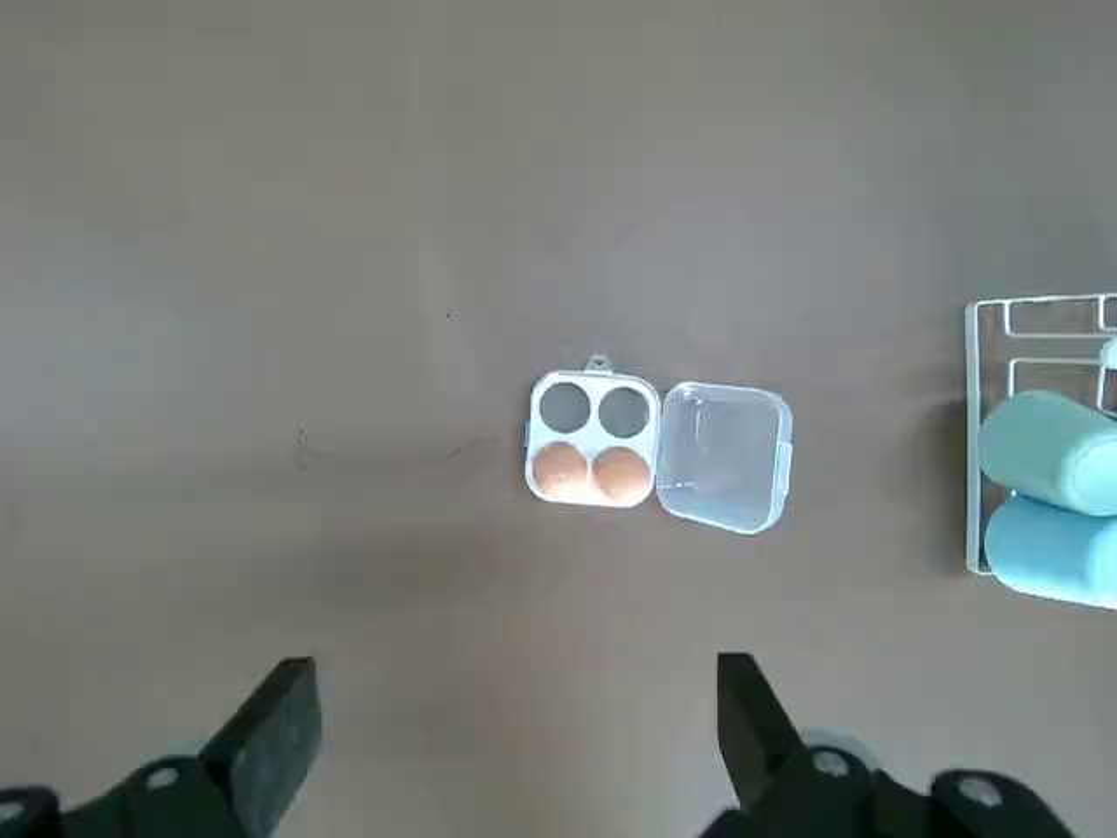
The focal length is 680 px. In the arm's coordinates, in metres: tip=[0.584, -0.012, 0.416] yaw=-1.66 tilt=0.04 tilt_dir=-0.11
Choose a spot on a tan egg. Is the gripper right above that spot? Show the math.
Tan egg: pixel (622, 472)
Going straight down, the gripper lands at: (551, 458)
Gap right in the picture ≈ 0.054 m
Gap up in the picture ≈ -0.011 m
Picture right, in the arm's axes = (cos(yaw), sin(yaw)) = (cos(-1.66), sin(-1.66)) = (-0.089, -0.996)
Picture up, in the arm's axes = (-sin(yaw), cos(yaw)) = (0.996, -0.089)
Move = gap right × picture right + gap up × picture up = 0.054 × (-0.089, -0.996) + (-0.011) × (0.996, -0.089) = (-0.016, -0.053) m
New position = tip + move = (0.584, -0.012) + (-0.016, -0.053) = (0.568, -0.065) m
Distance to move = √((-0.016)² + (-0.053)²) = 0.055 m
Lined up (within 0.02 m)? 0.055 ≥ 0.02, so no
